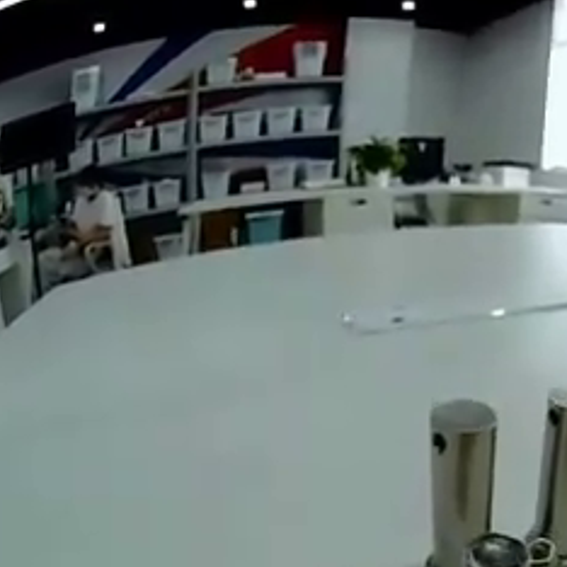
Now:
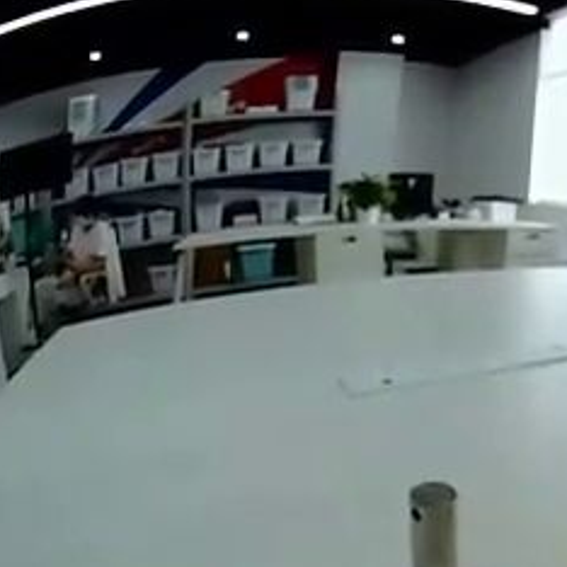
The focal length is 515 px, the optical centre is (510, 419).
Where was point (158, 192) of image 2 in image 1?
[164, 161]
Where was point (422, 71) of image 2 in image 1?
[433, 37]
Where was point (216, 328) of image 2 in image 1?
[215, 276]
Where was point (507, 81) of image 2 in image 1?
[520, 47]
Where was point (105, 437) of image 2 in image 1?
[83, 384]
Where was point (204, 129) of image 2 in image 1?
[211, 97]
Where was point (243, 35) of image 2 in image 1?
[250, 2]
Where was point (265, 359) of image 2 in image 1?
[265, 302]
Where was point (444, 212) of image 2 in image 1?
[455, 176]
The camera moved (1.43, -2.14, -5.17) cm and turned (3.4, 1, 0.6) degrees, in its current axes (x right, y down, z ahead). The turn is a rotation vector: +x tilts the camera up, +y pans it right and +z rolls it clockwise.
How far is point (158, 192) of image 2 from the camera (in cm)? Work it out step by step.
In image 1: (164, 161)
Lens distortion: too large to triangulate
Depth ~ 364.2 cm
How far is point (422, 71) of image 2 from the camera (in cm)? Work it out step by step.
In image 1: (433, 37)
Lens distortion: too large to triangulate
Depth ~ 476.1 cm
